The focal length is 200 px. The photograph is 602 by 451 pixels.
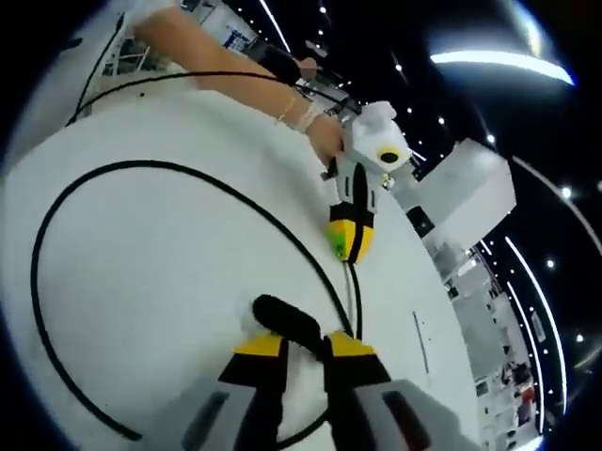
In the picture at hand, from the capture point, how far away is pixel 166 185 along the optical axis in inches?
5.07

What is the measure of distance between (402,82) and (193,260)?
472.7 cm

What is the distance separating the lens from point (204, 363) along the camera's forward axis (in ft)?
0.259

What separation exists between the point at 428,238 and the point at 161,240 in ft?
9.709

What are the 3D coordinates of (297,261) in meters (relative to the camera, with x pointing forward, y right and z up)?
(0.182, -0.005, -0.021)

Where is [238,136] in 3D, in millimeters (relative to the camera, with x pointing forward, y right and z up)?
(272, -103, 162)

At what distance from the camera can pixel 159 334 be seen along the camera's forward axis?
0.072 m

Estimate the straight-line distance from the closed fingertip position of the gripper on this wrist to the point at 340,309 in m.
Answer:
0.050

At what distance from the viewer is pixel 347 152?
8.68 inches

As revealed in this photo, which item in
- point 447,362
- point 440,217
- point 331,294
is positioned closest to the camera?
point 331,294

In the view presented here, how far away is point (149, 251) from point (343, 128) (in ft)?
0.853

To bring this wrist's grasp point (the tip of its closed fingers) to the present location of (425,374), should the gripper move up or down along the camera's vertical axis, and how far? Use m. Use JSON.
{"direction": "down", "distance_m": 0.150}

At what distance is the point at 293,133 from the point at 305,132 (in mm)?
306

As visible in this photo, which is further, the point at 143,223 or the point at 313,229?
the point at 313,229

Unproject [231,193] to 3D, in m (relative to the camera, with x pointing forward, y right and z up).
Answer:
(0.177, -0.068, 0.044)

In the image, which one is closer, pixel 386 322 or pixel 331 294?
pixel 331 294

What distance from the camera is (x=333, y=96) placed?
1.406 meters

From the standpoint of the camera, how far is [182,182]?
144 mm

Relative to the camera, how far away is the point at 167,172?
13.7cm

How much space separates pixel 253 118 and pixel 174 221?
1.245 ft

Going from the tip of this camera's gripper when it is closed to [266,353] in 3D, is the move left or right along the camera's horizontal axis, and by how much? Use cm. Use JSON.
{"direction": "left", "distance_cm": 2.8}

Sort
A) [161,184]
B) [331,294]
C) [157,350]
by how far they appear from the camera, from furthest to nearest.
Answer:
[331,294] > [161,184] > [157,350]

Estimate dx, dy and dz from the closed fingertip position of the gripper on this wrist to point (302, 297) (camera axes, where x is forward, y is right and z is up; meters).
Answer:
(0.030, -0.012, 0.007)

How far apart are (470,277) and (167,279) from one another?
2.576 meters

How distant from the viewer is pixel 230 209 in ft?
0.542

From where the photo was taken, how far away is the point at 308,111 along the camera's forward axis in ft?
0.787

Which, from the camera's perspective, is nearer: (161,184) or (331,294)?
(161,184)
